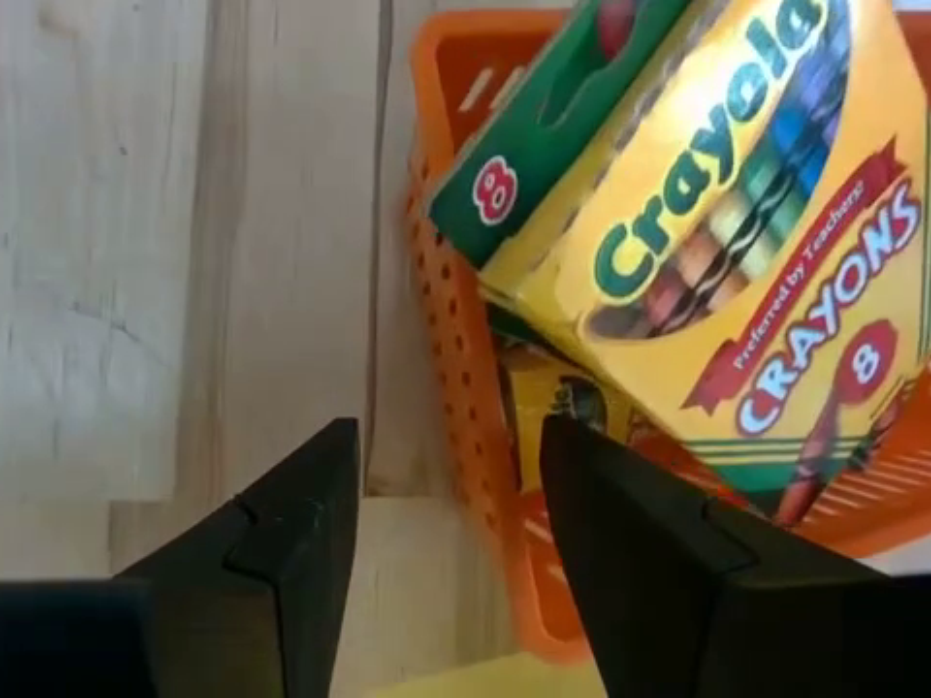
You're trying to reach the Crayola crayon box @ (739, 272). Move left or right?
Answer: right
